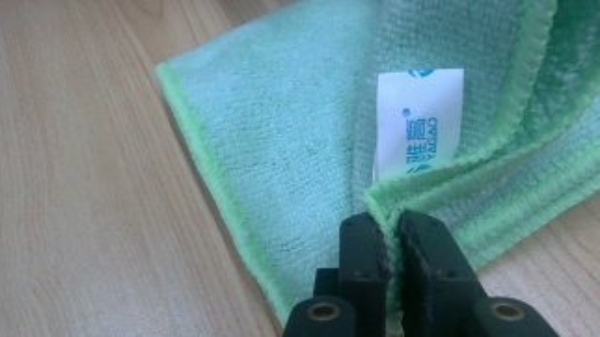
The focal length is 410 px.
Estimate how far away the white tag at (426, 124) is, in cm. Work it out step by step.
Physical size ~ 2.0 cm
Opposite edges: (379, 122), (459, 126)
Size in the image = sqrt((459 - 379)**2 + (126 - 122)**2) = 80 px
Depth = focal length * physical size / size in the image = 410 * 2.0 / 80 = 10.2 cm
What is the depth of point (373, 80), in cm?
11.8
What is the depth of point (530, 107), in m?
0.100
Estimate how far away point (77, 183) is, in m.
0.148
